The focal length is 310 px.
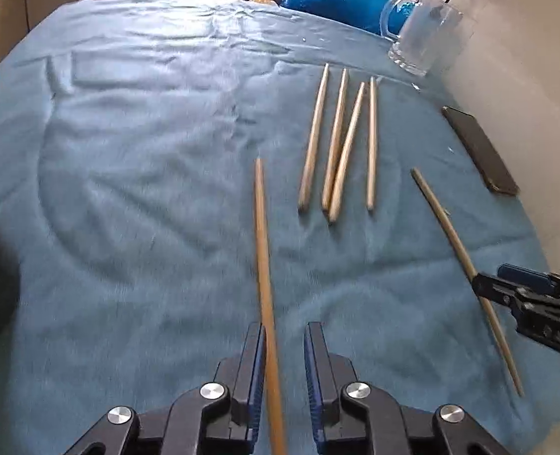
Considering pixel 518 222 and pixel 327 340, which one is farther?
pixel 518 222

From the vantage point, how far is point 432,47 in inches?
16.16

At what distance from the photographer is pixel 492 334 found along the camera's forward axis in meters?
0.199

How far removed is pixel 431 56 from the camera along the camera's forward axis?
0.425 metres

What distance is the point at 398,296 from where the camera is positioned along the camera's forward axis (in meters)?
0.194

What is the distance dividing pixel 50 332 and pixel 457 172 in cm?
39.6

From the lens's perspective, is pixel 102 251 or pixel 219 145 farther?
pixel 219 145

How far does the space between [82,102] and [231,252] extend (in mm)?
195

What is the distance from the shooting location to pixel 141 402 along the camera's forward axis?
0.389 feet

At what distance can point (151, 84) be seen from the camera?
24.1cm

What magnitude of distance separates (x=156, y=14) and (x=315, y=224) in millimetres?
387

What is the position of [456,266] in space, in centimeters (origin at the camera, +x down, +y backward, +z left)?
(3.0, -22.7, -15.0)

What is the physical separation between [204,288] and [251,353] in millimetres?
79

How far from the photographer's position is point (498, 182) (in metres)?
0.326

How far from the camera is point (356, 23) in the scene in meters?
0.602

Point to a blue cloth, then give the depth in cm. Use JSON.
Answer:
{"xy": [139, 179], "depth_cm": 18.6}

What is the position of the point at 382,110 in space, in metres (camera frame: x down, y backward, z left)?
(-0.139, -0.326, -0.118)

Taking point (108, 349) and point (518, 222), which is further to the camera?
point (518, 222)
